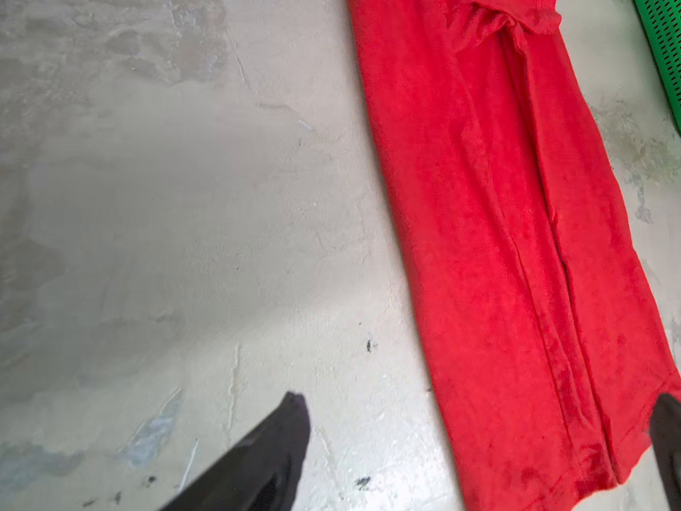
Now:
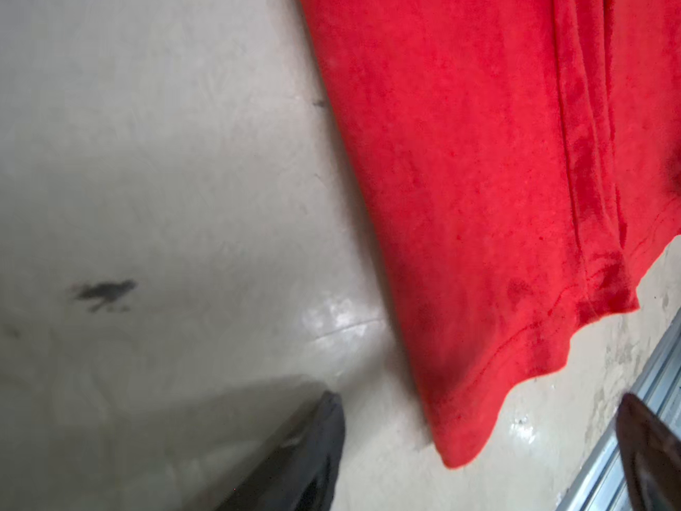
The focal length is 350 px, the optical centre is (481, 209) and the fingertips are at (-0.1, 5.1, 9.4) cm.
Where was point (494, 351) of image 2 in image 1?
out of view
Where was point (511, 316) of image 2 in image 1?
[524, 492]
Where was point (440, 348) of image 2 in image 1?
out of view
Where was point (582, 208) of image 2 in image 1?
[568, 414]
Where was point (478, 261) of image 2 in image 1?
[502, 458]
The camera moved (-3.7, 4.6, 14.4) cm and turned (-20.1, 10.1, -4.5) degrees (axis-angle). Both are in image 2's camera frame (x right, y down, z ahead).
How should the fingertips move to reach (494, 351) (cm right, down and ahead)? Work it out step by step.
Match in image 1: out of view, so can't triangulate
Depth ≈ 12.3 cm
Right of the camera ≈ 0.4 cm
Down from the camera ≈ 4.7 cm
Offset = (right, down, depth) − fingertips = (0.4, 4.7, 12.3) − (-0.1, 5.1, 9.4) = (0.5, -0.4, 2.9) cm
Between the fingers? no
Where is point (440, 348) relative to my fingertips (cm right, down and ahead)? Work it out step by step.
Match in image 1: out of view, so can't triangulate
Depth ≈ 10.7 cm
Right of the camera ≈ -1.3 cm
Down from the camera ≈ 4.0 cm
Offset = (right, down, depth) − fingertips = (-1.3, 4.0, 10.7) − (-0.1, 5.1, 9.4) = (-1.2, -1.1, 1.3) cm
Between the fingers? no
